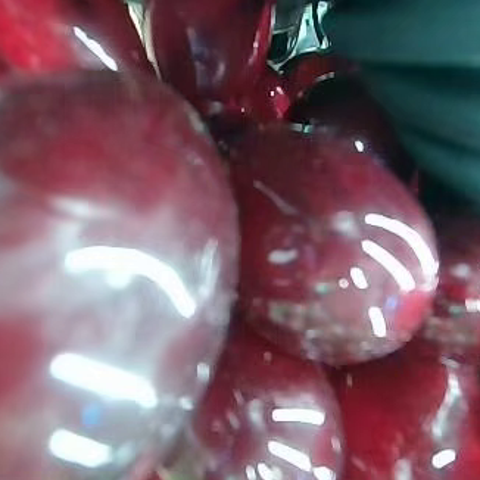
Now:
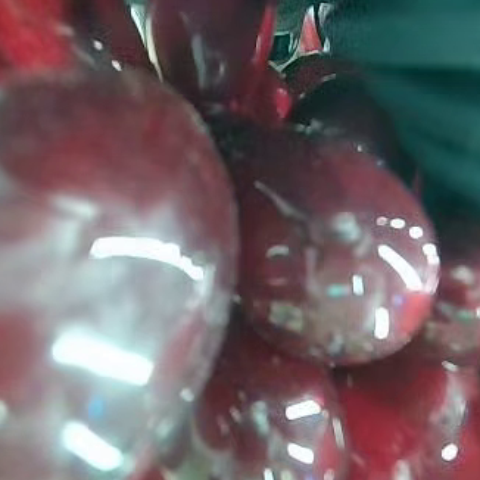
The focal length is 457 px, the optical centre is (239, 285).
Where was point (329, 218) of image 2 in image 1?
moved
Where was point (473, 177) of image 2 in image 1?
on the gripper
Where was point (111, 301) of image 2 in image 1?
moved
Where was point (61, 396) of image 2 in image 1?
moved
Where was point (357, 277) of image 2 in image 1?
moved
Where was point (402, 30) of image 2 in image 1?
on the gripper
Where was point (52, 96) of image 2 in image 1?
on the gripper
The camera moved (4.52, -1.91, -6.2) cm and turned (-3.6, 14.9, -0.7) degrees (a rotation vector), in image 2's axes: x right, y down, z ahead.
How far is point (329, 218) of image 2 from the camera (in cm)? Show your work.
Same point in image 1: it moved, so can't triangulate
Estimated depth ≈ 5.1 cm
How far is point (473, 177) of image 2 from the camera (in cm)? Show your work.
Same point in image 1: it moves with the camera, so can't triangulate
Estimated depth ≈ 6.1 cm
